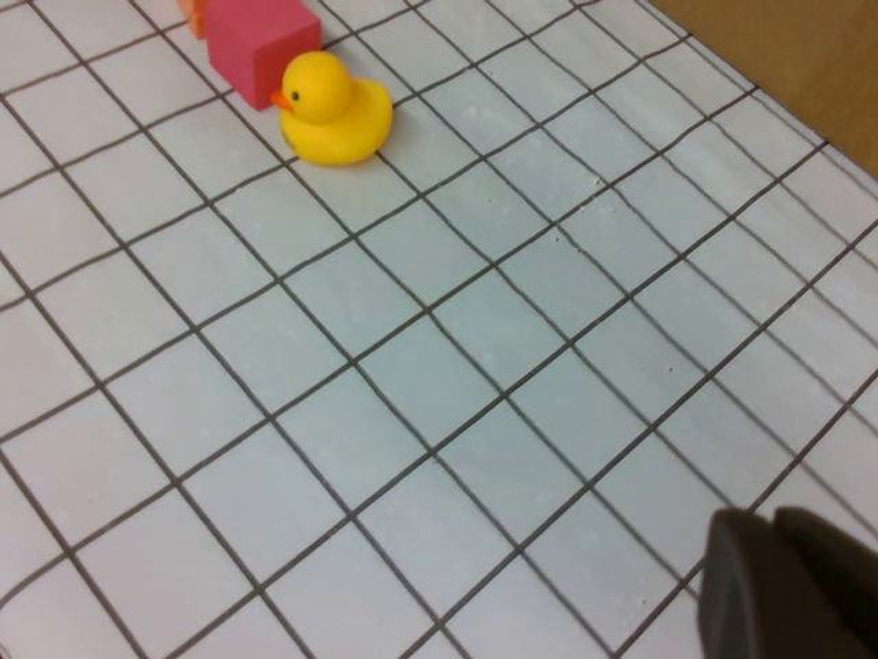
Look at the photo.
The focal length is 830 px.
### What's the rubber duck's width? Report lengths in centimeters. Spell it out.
Five centimetres

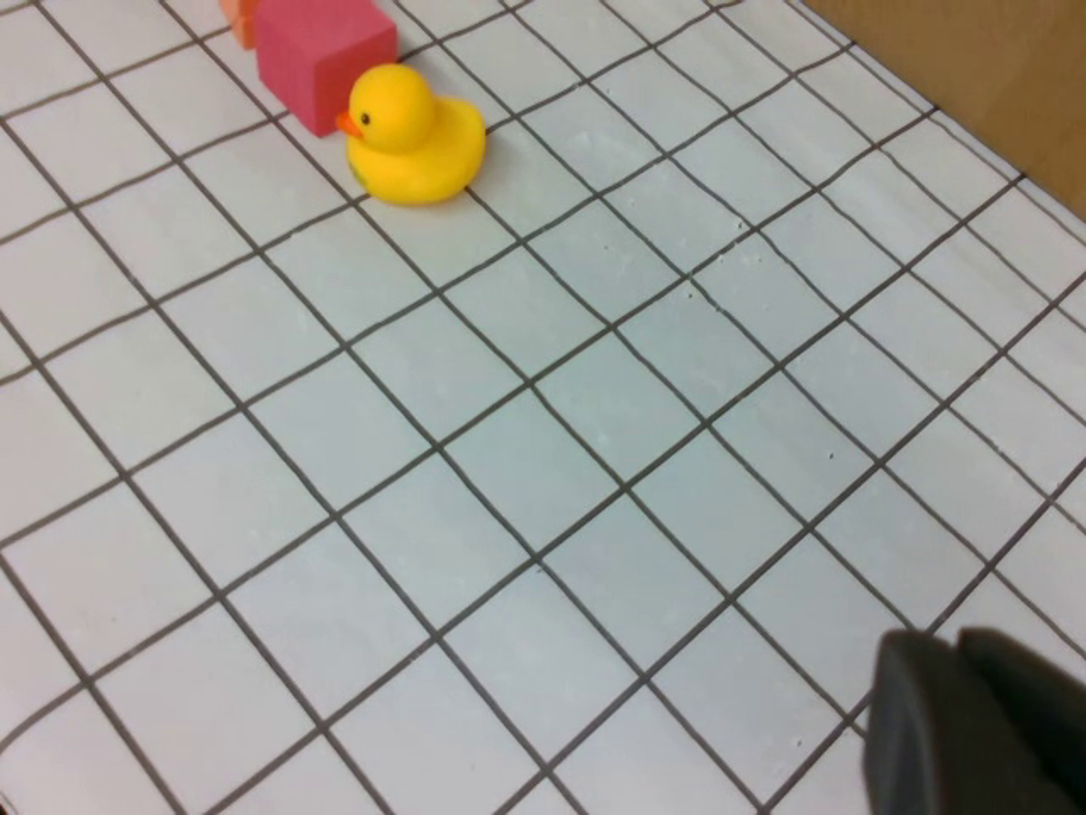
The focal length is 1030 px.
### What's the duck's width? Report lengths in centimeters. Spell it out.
Five centimetres

